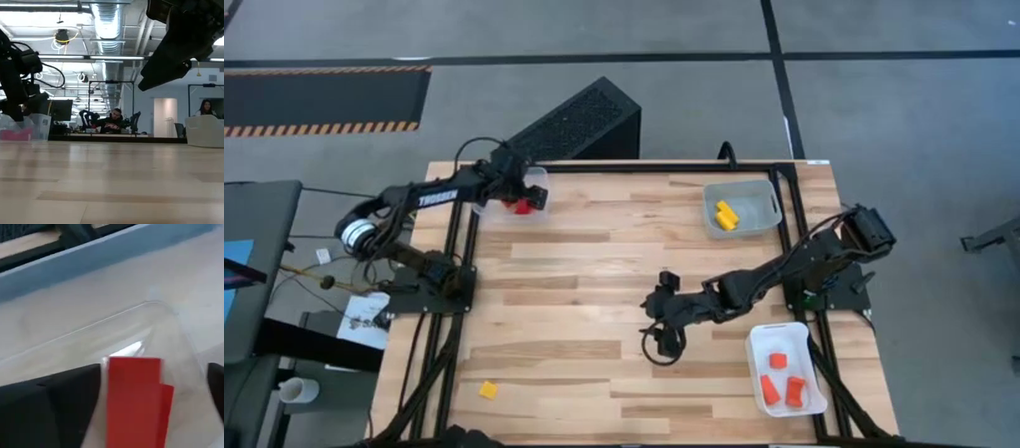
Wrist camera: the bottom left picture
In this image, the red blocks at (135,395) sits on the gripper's left.
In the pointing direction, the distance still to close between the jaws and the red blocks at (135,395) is 1.4 centimeters.
